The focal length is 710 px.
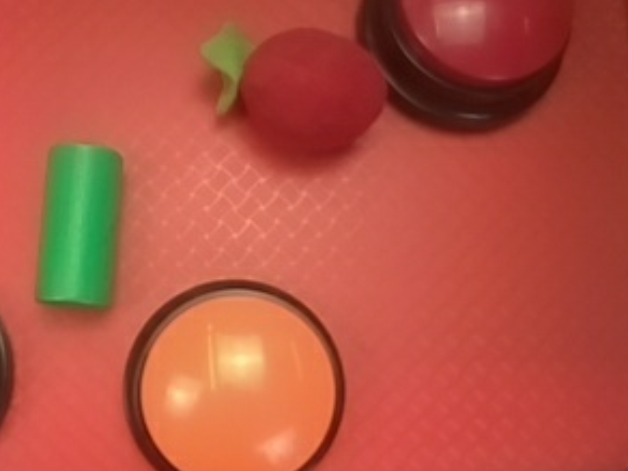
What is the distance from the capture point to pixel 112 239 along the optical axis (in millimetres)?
277

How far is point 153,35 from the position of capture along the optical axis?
1.031ft

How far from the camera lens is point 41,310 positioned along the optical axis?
27.9 centimetres

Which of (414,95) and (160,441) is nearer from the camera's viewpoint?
(160,441)

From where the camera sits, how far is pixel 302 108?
11.11 inches

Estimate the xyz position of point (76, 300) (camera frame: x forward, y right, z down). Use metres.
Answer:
(0.262, -0.090, 0.023)

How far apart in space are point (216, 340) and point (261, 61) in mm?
110

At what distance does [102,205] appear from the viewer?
0.894 feet

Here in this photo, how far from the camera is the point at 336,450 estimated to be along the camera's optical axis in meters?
0.287

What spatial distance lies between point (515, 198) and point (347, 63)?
98mm

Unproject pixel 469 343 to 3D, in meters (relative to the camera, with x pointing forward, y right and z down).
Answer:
(0.308, 0.066, 0.045)

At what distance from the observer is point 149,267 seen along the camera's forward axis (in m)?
0.291

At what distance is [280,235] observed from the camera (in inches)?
11.97

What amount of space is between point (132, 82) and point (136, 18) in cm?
3.0

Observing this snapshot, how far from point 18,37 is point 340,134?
14.6 centimetres

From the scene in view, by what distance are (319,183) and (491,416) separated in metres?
0.121

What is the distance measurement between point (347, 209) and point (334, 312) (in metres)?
0.044

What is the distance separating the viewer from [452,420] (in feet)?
0.981

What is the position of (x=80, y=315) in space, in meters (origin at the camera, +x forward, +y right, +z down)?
(0.282, -0.095, 0.031)

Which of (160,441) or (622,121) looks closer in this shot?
(160,441)
